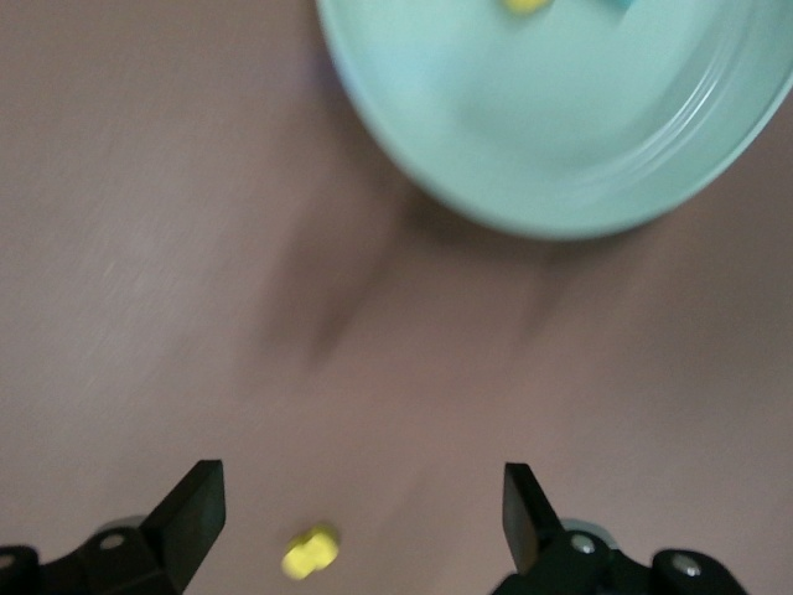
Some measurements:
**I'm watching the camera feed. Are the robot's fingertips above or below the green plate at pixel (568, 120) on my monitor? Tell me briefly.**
The robot's fingertips appear below the green plate at pixel (568, 120) in the picture.

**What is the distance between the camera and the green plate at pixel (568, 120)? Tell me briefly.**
Roughly 20.4 cm from the viewpoint.

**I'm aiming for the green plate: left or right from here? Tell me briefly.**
Right for the green plate.

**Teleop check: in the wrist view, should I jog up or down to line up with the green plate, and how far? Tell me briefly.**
Go 13.0 cm up.

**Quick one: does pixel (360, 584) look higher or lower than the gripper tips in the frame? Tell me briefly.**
Pixel (360, 584) is lower in the frame.

